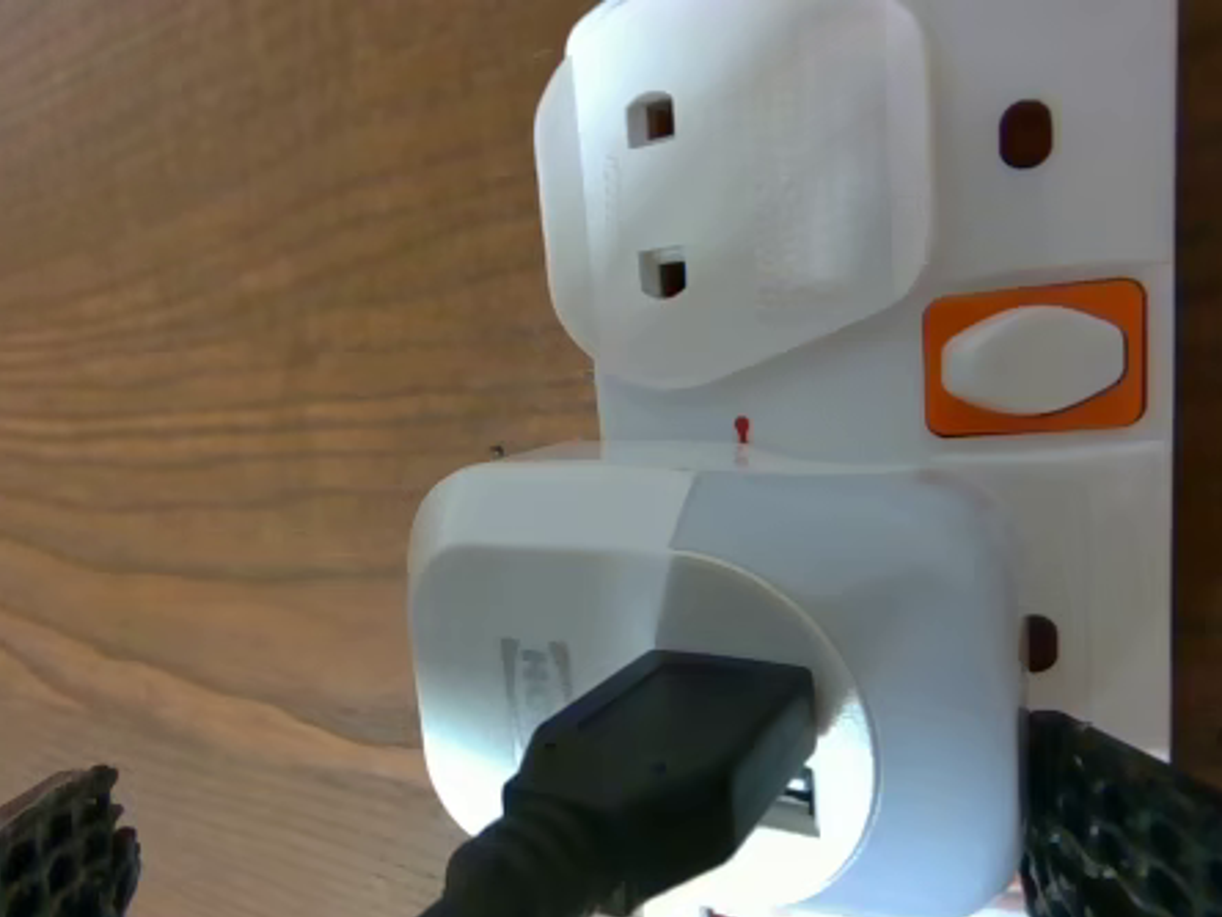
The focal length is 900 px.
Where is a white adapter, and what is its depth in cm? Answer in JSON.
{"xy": [860, 177], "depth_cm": 9.4}
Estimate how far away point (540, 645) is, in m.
0.09
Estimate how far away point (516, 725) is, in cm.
9.8
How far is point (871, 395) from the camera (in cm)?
10.1
